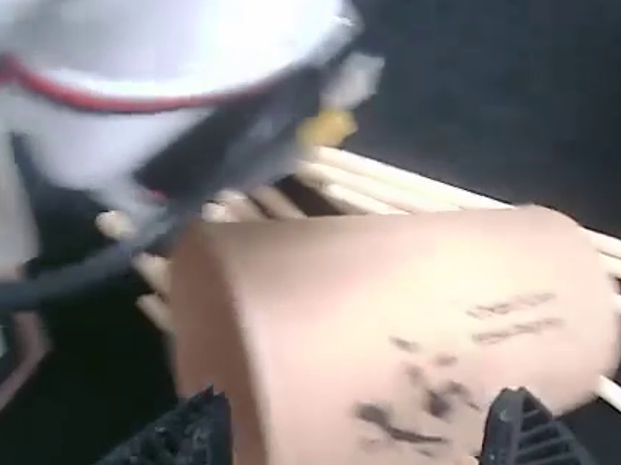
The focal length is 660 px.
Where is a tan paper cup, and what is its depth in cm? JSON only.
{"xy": [361, 341], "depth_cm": 11.4}
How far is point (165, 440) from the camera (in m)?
0.12
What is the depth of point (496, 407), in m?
0.12
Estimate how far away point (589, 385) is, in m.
0.15
